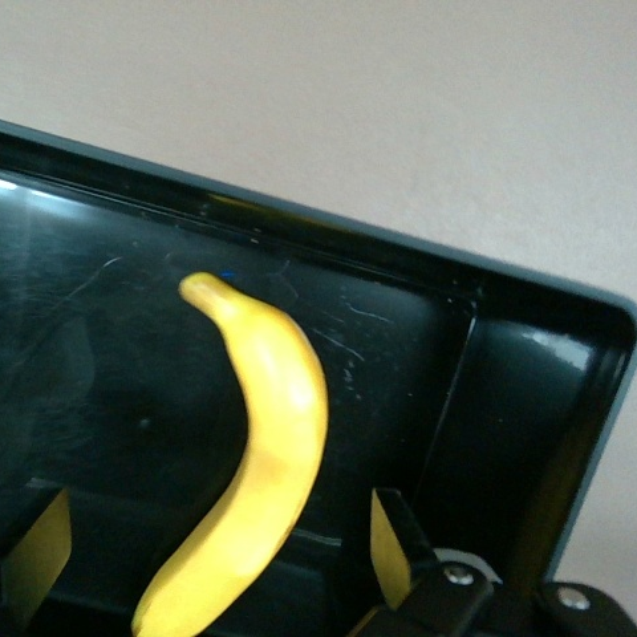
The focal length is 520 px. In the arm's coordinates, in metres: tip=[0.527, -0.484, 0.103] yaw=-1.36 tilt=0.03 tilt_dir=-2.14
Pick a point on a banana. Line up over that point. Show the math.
Banana: pixel (256, 493)
Spot straight below the gripper: (228, 420)
Offset right in the picture: about 0.013 m
Offset up in the picture: about -0.021 m
Picture right, in the arm's axes = (cos(yaw), sin(yaw)) = (cos(-1.36), sin(-1.36)) = (0.209, -0.978)
Picture up, in the arm's axes = (-sin(yaw), cos(yaw)) = (0.978, 0.209)
Move = offset right * picture right + offset up * picture up = 0.013 * (0.209, -0.978) + (-0.021) * (0.978, 0.209) = (-0.018, -0.017) m
New position = tip + move = (0.527, -0.484) + (-0.018, -0.017) = (0.509, -0.501) m
Length of the move = sqrt((-0.018)^2 + (-0.017)^2) = 0.025 m
Lined up before moving (within 0.02 m)? 0.025 >= 0.02, so no
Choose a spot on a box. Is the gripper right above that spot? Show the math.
Box: pixel (24, 347)
Spot straight below the gripper: (228, 420)
Offset right in the picture: about -0.104 m
Offset up in the picture: about 0.042 m
Picture right, in the arm's axes = (cos(yaw), sin(yaw)) = (cos(-1.36), sin(-1.36)) = (0.209, -0.978)
Picture up, in the arm's axes = (-sin(yaw), cos(yaw)) = (0.978, 0.209)
Move = offset right * picture right + offset up * picture up = -0.104 * (0.209, -0.978) + 0.042 * (0.978, 0.209) = (0.019, 0.110) m
New position = tip + move = (0.527, -0.484) + (0.019, 0.110) = (0.546, -0.374) m
Length of the move = sqrt(0.019^2 + 0.110^2) = 0.112 m
Lined up (within 0.02 m)? 0.112 >= 0.02, so no
